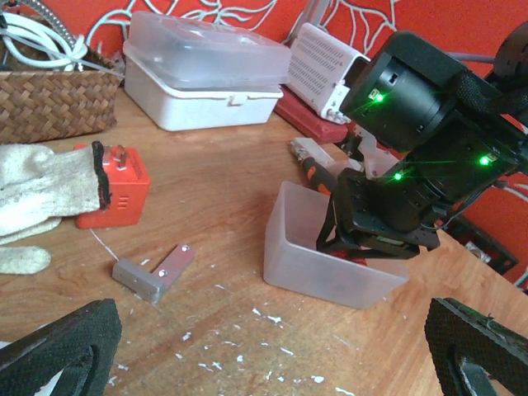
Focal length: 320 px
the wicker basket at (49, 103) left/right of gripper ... left
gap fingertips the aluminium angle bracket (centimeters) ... 21.2
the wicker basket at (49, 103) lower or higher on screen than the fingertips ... higher
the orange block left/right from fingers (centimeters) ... 14.0 to the left
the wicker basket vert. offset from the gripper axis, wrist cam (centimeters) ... 1.9 up
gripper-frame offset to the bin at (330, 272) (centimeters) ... 5.8 to the right, 13.1 down, 18.9 forward
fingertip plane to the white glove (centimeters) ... 16.6
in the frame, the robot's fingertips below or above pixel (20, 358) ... above
